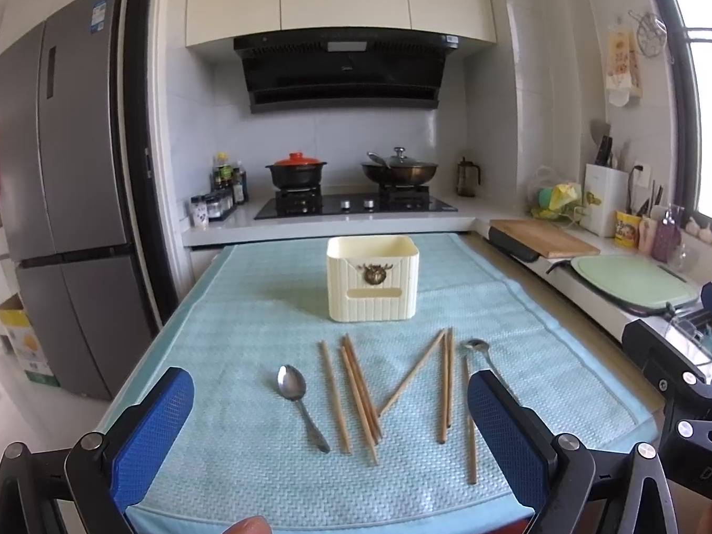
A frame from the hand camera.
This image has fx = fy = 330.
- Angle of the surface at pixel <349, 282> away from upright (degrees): 1°
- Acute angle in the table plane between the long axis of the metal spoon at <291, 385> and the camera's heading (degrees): 34°
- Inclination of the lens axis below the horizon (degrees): 22°
